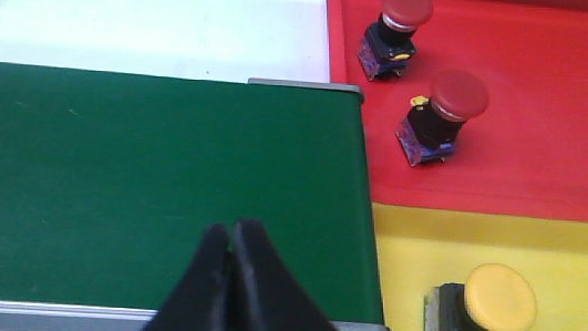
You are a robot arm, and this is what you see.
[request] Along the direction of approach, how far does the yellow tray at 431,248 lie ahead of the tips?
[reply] Approximately 226 mm
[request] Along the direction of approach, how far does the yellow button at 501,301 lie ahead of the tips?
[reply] Approximately 139 mm
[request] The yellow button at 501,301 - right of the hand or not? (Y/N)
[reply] Y
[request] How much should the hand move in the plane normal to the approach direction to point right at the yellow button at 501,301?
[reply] Right: 138 mm; down: 121 mm
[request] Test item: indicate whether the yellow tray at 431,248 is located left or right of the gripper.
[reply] Right
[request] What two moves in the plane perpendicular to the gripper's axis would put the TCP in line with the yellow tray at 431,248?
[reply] Right: 134 mm; down: 147 mm
